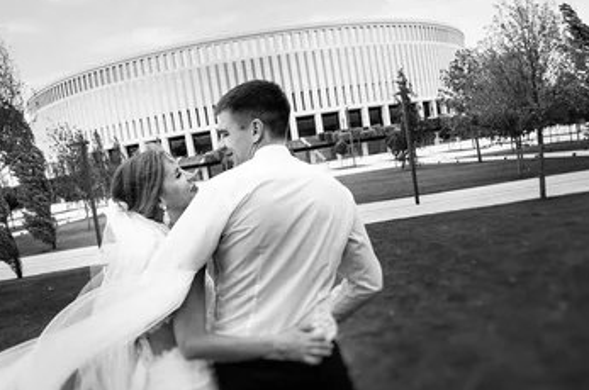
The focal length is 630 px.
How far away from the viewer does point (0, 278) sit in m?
19.1

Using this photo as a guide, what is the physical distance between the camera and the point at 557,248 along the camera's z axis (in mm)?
1918

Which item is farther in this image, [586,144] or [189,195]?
[586,144]

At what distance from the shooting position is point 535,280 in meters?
1.88

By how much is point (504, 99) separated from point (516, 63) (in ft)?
7.22

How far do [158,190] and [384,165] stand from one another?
188 feet

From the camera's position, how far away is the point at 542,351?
1.54 metres

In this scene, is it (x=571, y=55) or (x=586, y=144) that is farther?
(x=571, y=55)

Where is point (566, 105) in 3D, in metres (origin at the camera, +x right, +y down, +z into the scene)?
(7.12, -2.32, 17.33)

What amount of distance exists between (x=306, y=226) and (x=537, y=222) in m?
0.89

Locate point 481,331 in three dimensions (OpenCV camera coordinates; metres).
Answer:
(0.53, 0.39, 1.83)

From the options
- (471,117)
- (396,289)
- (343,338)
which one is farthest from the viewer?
(471,117)

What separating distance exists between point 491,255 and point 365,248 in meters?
0.48

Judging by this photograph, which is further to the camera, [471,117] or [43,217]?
[471,117]

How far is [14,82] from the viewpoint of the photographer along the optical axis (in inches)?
643

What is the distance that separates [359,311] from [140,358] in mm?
1389

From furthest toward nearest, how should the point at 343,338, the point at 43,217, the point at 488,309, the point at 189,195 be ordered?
the point at 43,217
the point at 189,195
the point at 343,338
the point at 488,309

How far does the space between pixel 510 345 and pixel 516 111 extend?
1971cm

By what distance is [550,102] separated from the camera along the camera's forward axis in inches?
716

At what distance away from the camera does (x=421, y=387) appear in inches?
74.0

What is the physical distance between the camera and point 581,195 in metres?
2.30

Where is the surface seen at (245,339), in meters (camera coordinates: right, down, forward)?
(-0.15, 0.45, 1.92)

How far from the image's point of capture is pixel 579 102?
16151 mm
